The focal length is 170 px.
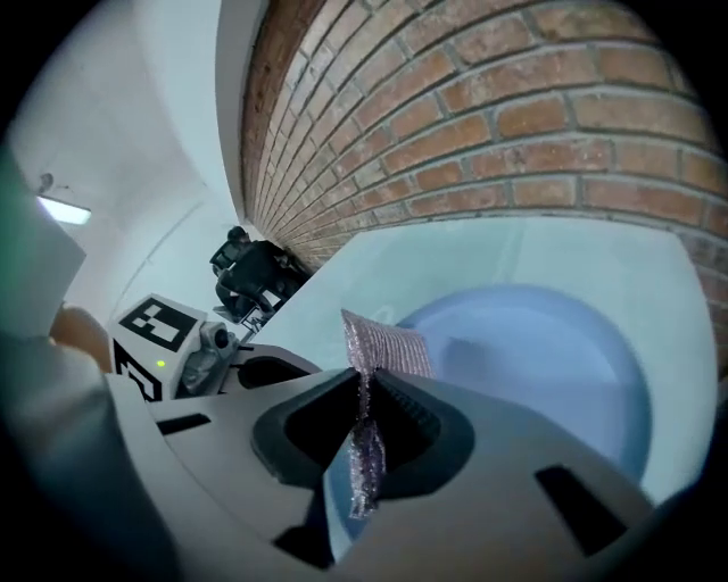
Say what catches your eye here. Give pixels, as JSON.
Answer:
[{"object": "silvery mesh scrubber", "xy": [385, 347]}]

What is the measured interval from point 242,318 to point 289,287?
1.227 meters

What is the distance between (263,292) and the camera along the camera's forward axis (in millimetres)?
1392

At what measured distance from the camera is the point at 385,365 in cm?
11.3

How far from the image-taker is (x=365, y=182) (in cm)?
42.2

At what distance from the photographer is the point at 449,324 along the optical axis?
168 millimetres

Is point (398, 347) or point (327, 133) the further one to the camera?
point (327, 133)

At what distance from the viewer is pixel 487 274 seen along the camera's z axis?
196mm

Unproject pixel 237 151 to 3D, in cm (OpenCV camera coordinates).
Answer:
(-68.3, -71.6, 63.8)

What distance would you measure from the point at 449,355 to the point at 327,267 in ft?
1.451

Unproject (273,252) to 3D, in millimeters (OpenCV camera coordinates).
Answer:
(-877, -323, 1498)

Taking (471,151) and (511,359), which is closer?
(511,359)

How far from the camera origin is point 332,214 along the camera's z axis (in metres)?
0.651

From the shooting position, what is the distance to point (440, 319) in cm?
17.1

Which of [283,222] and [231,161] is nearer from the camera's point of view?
[231,161]

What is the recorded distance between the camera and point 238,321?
208.2cm

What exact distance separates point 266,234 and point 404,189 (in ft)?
7.175

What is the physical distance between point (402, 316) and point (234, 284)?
1.526m
